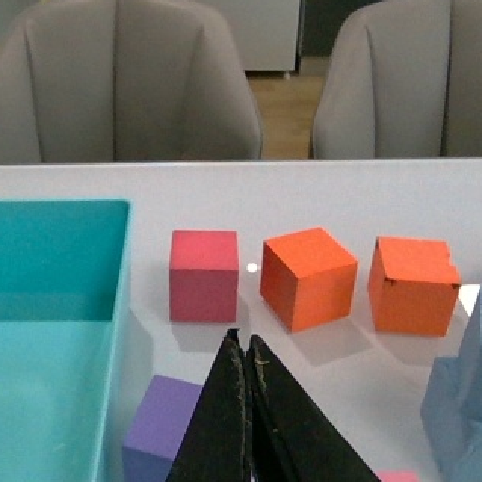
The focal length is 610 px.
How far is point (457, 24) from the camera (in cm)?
96.1
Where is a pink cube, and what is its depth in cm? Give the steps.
Position in the image: (204, 259)
Opposite edges: (203, 230), (203, 321)
Apparent span = 321 − 230 = 91 px
Actual span ≈ 8.0 cm
Depth = focal length × actual span / apparent span = 610 × 8.0 / 91 = 53.6 cm
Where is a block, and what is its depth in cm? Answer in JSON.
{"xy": [308, 277], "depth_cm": 48.9}
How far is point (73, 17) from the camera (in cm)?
97.6
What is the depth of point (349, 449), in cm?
7.2
